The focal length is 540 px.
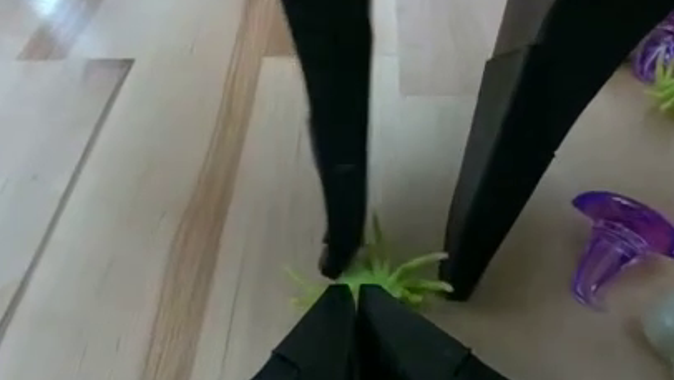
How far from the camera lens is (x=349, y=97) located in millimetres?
103

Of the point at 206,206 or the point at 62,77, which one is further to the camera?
the point at 62,77

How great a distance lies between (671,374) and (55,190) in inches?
5.80

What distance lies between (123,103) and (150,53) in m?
0.026

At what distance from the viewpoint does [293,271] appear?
0.121 meters

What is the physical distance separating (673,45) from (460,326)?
11.4 centimetres

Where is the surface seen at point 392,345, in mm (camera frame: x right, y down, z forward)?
(8, 23, 78)

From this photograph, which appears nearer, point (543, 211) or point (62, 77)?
point (543, 211)

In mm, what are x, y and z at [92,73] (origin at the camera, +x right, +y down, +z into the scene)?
(-80, -38, 173)

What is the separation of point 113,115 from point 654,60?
0.161 metres

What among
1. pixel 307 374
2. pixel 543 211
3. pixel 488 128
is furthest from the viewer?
pixel 543 211

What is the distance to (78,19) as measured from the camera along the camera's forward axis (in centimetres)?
19.6

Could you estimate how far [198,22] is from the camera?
0.192 m

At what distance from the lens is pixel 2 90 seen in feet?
0.555

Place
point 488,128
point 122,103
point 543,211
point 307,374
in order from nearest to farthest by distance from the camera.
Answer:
point 307,374 < point 488,128 < point 543,211 < point 122,103

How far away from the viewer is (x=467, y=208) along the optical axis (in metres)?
0.105

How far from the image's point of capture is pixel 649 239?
11.6 centimetres

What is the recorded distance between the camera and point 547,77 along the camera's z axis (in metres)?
0.096

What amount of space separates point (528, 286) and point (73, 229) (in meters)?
0.108

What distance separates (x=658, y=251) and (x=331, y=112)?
75 millimetres

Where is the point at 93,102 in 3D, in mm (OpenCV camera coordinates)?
(-76, -27, 164)

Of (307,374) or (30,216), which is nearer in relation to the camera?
(307,374)

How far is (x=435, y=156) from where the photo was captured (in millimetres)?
144
